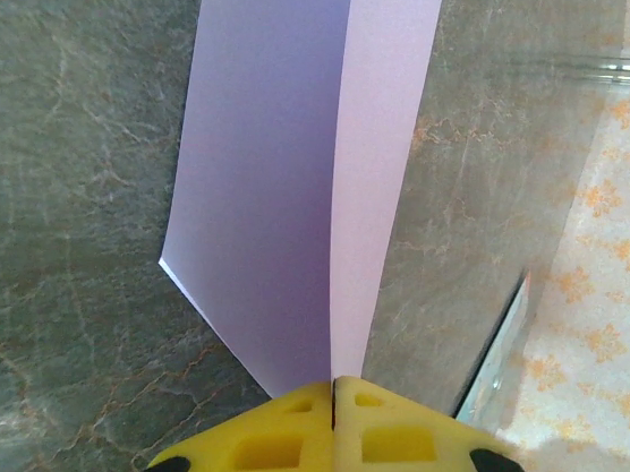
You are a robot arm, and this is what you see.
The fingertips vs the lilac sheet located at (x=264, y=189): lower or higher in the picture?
Lower.

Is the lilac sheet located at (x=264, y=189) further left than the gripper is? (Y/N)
Y.

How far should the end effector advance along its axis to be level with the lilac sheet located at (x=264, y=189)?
2.7 cm.

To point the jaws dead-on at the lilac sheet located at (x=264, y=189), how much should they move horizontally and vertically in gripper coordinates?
1.8 cm to the left, 3.7 cm up.

